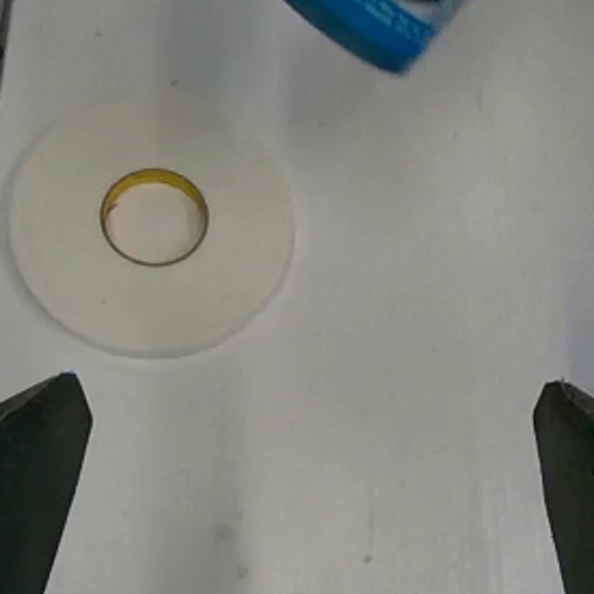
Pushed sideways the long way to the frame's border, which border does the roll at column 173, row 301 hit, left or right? Right.
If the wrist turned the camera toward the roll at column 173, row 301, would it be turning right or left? Left.
